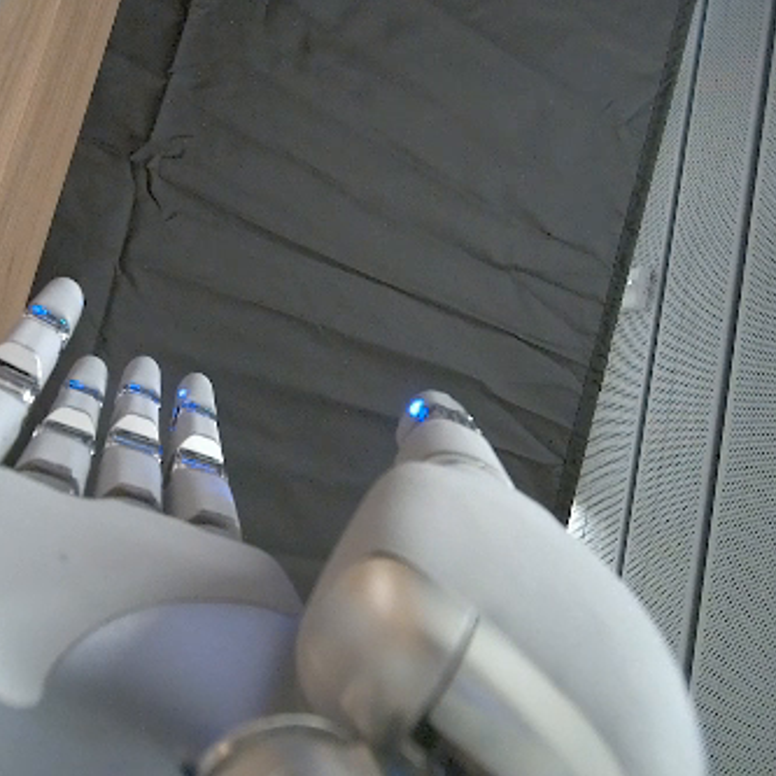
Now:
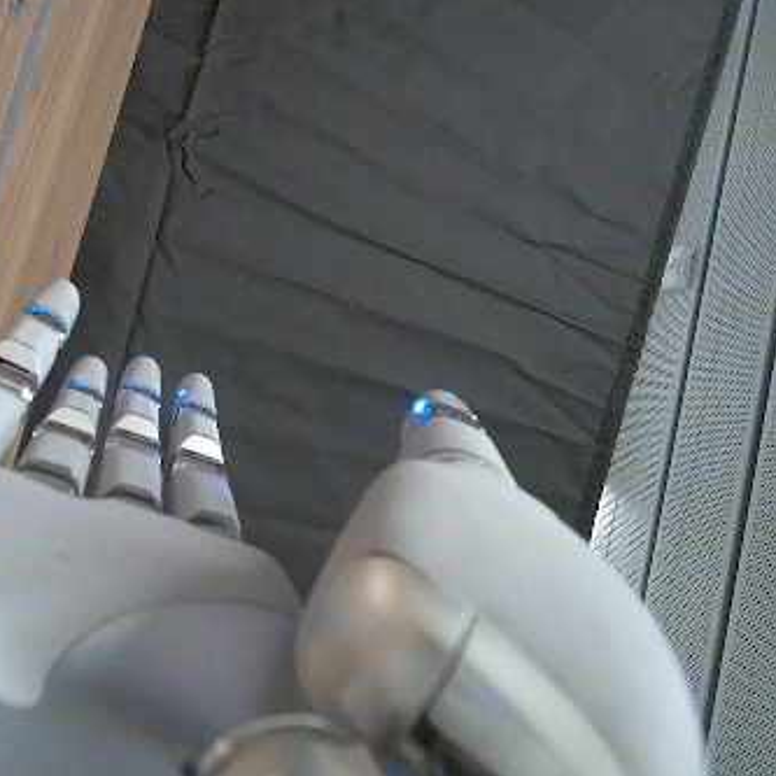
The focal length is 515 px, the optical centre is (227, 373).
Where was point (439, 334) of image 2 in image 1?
[407, 356]
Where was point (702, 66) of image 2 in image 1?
[653, 96]
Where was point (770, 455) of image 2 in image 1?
[729, 470]
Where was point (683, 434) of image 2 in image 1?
[648, 450]
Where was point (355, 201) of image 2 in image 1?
[322, 224]
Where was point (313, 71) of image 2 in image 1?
[278, 95]
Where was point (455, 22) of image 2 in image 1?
[417, 50]
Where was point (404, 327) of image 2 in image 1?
[372, 349]
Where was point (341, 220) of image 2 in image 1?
[308, 242]
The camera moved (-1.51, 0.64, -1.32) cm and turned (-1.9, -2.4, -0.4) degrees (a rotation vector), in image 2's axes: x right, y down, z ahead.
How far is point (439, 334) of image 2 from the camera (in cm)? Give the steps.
In image 1: (407, 356)
Lens distortion: small
Without the rotation = (407, 356) rotated by (1.9, 2.4, 0.4) degrees = (432, 340)
Parallax in x = 432 - 439 = -7 px, too small to triangulate
Depth by eye ≈ 75.5 cm
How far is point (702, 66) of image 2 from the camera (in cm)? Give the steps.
In image 1: (653, 96)
Lens distortion: small, but non-square pixels can throw off triangulation
Depth by eye ≈ 82.3 cm
